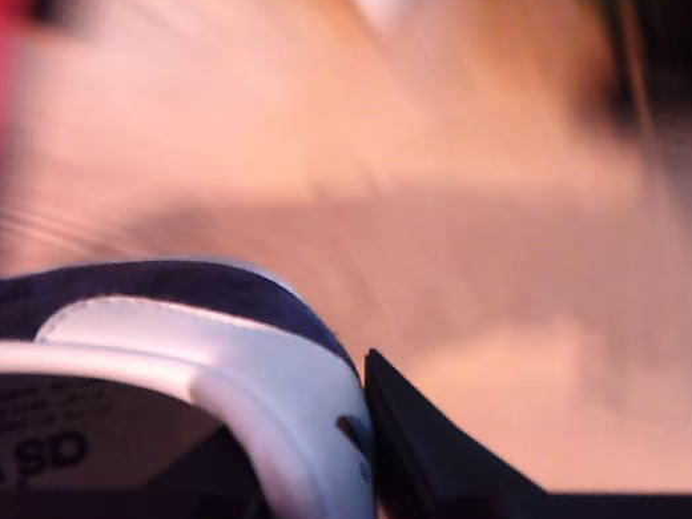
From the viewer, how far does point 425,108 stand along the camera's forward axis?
0.334 m

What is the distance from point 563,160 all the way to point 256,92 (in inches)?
6.81

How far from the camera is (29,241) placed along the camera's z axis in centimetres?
34.2

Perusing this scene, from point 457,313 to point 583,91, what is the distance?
0.453ft

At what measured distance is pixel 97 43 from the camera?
347 millimetres

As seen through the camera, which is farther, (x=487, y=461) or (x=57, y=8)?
(x=57, y=8)

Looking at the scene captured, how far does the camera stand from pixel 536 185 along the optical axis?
1.076ft

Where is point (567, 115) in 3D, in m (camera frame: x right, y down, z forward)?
(0.119, -0.078, 0.329)

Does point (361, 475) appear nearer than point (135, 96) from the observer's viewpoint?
Yes

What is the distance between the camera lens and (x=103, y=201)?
1.119ft

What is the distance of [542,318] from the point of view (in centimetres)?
32.3

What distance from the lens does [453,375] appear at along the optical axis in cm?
32.4

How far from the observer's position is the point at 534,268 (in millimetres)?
325

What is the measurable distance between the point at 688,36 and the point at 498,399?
0.211 m

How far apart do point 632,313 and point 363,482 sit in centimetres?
27.1

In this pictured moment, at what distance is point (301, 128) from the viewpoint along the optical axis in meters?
0.337

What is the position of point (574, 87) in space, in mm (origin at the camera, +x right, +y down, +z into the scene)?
(123, -93, 330)

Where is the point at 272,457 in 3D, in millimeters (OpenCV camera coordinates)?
(-10, 28, 87)

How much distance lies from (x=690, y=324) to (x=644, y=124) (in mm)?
107

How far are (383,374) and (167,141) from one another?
0.263 meters

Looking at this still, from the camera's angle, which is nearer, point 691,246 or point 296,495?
point 296,495
